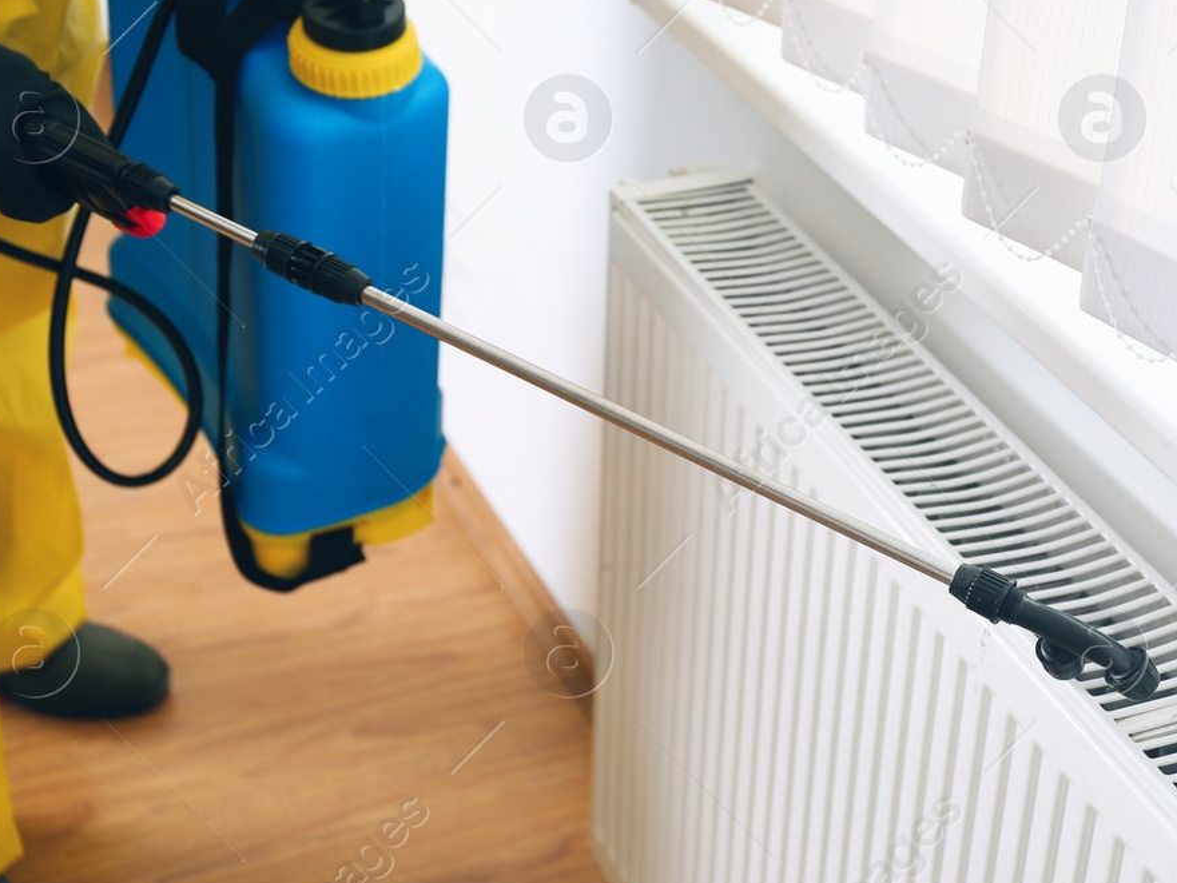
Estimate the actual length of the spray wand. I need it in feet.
2.4
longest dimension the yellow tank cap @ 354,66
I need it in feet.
0.3
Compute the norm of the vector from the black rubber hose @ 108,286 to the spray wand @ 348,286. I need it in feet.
1.4
